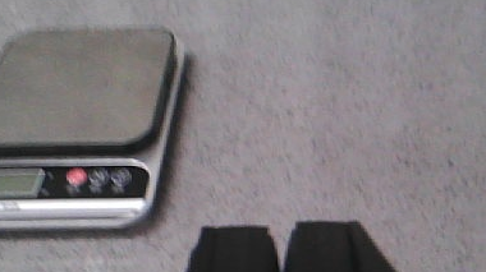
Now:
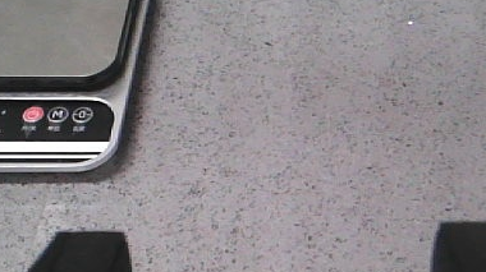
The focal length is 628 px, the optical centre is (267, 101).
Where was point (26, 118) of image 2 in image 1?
[70, 180]
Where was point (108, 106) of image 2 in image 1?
[143, 169]
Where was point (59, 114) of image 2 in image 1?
[100, 176]
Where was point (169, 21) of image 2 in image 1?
[198, 93]
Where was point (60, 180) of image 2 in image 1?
[99, 236]
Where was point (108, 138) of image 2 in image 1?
[144, 197]
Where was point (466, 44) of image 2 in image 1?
[472, 109]
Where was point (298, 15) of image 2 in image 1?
[316, 87]
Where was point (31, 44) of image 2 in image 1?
[76, 114]
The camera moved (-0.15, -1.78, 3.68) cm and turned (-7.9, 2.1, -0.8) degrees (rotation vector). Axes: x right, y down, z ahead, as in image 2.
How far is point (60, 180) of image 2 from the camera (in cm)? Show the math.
Match in image 1: (99, 236)
Lens distortion: small
With the camera's turn undone = (99, 236) rotated by (7.9, -2.1, 0.8) degrees = (76, 146)
Shift in y = 146 - 180 = -34 px
Pixels from centre = 146 - 101 = 45 px
Depth = (focal length · move down - pixels from centre · move ahead) / shift = (628 · (-1.78) - 45 · 3.68) / (-34) = (-1117.84 - 165.6) / (-34) = -1283.44 / (-34) = 37.7 cm
